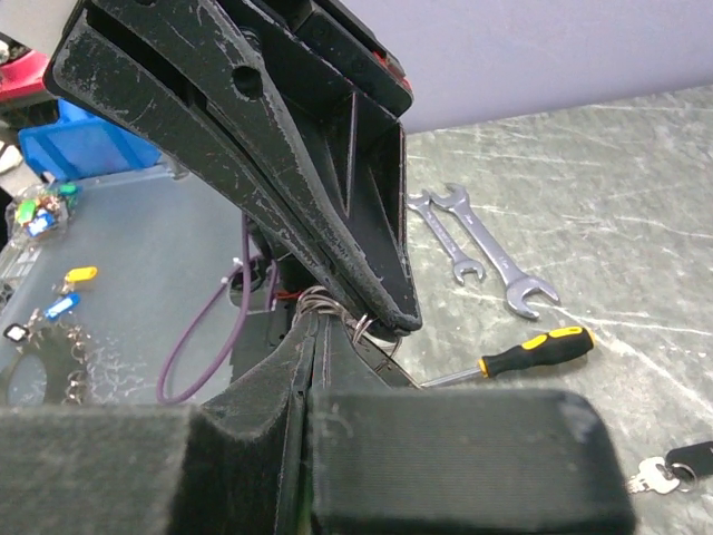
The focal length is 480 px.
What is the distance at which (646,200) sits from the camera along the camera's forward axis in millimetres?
554

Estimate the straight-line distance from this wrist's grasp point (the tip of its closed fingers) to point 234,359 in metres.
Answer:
0.402

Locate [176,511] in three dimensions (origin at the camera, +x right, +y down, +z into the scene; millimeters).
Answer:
(-12, 16, 32)

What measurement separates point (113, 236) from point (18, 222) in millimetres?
170

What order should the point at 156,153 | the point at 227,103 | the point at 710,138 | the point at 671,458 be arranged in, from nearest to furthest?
the point at 227,103, the point at 671,458, the point at 710,138, the point at 156,153

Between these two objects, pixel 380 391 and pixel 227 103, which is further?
pixel 227 103

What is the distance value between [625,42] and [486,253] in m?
0.367

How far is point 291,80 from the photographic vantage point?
0.152m

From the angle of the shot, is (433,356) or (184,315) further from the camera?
(184,315)

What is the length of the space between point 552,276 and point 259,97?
0.454 m

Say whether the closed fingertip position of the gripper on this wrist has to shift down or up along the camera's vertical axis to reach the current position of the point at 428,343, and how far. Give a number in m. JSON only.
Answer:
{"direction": "down", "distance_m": 0.059}

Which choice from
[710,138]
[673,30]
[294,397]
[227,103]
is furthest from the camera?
[673,30]

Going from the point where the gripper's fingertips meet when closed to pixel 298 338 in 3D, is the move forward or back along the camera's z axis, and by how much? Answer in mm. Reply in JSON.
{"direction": "back", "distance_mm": 30}

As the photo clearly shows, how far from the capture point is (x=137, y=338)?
575mm

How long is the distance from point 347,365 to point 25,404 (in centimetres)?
60.7

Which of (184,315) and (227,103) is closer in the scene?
(227,103)

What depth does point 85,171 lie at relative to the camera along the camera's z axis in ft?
2.768

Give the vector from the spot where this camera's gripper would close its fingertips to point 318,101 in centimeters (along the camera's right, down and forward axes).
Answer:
(-0.2, -7.3, 1.0)

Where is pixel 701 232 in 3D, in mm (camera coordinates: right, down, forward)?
(359, -37, 511)

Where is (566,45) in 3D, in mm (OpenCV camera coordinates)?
(281, -298, 651)

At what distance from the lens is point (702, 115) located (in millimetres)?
625

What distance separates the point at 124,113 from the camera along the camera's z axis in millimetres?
135

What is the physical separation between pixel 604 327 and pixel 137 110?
455 mm

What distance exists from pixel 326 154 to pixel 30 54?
4.389ft

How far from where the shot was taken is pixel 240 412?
0.073 meters

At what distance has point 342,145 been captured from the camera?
15.3cm

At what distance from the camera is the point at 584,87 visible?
27.41 inches
